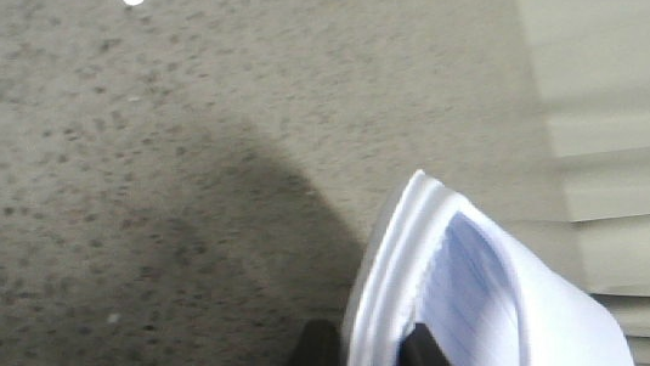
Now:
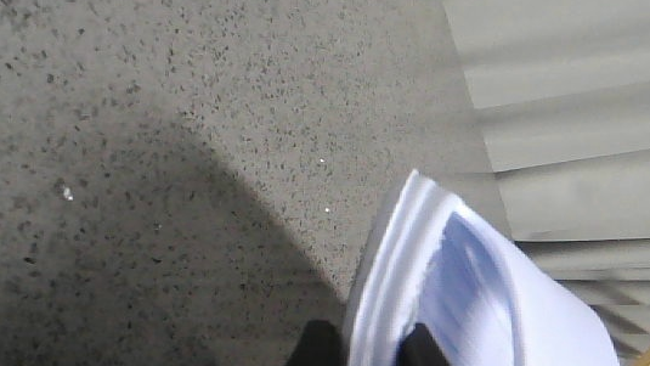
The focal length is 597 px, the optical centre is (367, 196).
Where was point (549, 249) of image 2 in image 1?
[628, 304]
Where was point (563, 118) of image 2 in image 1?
[649, 170]
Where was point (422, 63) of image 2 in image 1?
[509, 113]
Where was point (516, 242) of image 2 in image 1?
[592, 294]
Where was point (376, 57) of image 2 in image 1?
[467, 109]
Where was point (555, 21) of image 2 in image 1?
[647, 72]
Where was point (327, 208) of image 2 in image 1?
hidden
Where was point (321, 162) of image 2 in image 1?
hidden
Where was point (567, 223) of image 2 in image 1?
[649, 277]
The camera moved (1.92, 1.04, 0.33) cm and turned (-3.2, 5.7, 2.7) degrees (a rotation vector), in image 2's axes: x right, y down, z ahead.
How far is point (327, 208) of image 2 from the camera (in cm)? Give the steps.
In image 1: hidden, so can't triangulate
Depth ≈ 33.3 cm
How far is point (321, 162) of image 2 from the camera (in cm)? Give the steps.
In image 1: hidden, so can't triangulate
Depth ≈ 33.0 cm
